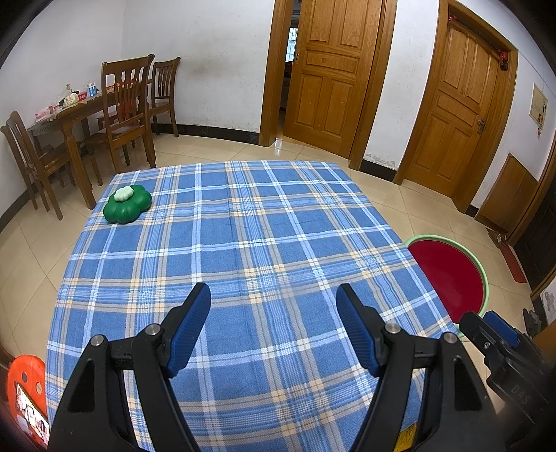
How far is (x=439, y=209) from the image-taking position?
5.189ft

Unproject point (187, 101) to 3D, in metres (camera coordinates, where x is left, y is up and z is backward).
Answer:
(0.923, 1.356, -1.815)

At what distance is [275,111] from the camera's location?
1844mm

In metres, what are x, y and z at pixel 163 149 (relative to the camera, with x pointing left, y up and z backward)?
(1.100, 0.793, -1.800)

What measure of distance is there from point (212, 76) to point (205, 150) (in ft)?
2.509

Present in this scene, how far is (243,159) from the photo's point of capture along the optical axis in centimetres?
171.2

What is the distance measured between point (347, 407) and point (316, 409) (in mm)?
33

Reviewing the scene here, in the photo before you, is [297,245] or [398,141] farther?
[398,141]

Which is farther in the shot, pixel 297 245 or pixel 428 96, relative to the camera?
pixel 428 96

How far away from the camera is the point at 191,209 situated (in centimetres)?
33.5

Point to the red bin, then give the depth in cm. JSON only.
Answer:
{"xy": [448, 275], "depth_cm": 40.5}

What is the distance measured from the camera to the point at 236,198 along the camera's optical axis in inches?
14.55

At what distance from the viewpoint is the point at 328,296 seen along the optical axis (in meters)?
0.244

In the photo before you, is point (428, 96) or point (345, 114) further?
point (345, 114)

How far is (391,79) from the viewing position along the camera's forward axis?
1.199 m

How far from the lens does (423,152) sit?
1.653 m

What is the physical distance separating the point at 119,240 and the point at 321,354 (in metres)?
0.319

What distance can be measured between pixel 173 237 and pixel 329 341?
0.248m
